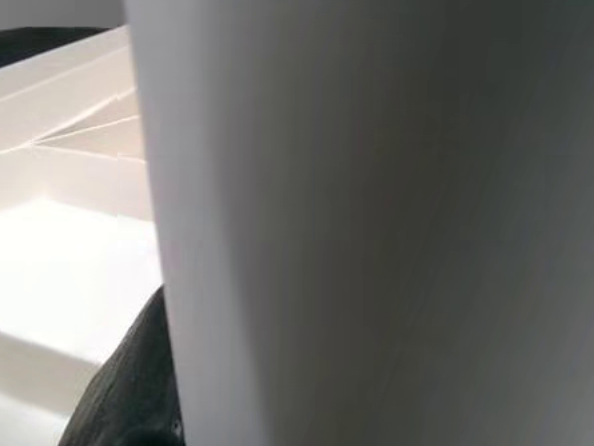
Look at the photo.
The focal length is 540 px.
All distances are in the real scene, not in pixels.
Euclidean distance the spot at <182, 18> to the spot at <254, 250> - 2.4 centimetres.
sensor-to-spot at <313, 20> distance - 4.7 centimetres.
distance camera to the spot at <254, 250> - 5.6 centimetres.
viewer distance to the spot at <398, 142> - 4.9 centimetres.
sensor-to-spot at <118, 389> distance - 6.4 centimetres.
